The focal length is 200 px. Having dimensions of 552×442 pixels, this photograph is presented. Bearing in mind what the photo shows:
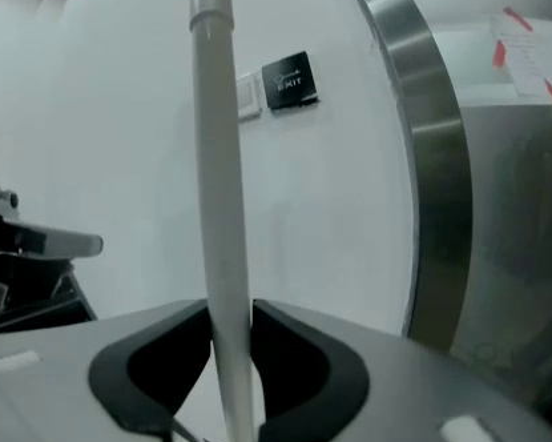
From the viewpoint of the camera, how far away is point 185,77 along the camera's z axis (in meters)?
0.374

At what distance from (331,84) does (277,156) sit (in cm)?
15.0

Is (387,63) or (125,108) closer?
(387,63)

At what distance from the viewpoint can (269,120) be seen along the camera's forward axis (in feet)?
1.088

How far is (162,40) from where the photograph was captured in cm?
37.5

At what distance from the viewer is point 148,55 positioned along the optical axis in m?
0.403

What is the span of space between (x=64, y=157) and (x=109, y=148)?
2.467 ft

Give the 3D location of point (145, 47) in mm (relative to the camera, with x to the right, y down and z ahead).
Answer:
(-381, -537, 402)

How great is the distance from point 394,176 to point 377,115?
9.4 cm

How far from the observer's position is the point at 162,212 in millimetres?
474

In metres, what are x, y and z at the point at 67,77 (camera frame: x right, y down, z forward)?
(-1.350, -0.946, 0.686)

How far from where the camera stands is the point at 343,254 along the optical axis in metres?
0.329

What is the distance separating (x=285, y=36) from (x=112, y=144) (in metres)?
0.649

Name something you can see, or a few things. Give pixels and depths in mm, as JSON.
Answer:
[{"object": "handle", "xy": [217, 129], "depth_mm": 77}]

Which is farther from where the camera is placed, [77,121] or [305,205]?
[77,121]

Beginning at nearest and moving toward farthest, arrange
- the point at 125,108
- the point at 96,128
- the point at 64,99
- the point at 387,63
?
the point at 387,63
the point at 125,108
the point at 96,128
the point at 64,99

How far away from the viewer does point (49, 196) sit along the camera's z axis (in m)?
1.077

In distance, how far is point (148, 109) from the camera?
0.435 metres
